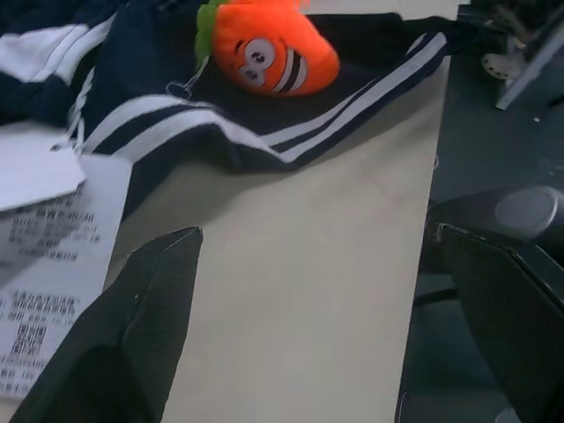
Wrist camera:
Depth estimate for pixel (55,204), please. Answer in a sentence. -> Pixel (55,204) sits about 171 mm away.
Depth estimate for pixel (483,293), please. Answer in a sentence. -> Pixel (483,293) sits about 81 mm away.
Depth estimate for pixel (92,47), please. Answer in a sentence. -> Pixel (92,47) sits about 222 mm away.
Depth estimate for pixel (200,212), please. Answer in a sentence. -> Pixel (200,212) sits about 210 mm away.
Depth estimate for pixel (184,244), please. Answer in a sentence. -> Pixel (184,244) sits about 89 mm away.
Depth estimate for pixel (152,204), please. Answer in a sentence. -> Pixel (152,204) sits about 208 mm away.
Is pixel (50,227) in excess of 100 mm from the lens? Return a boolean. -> true
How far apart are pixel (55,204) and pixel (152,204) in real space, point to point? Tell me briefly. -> roughly 51 mm
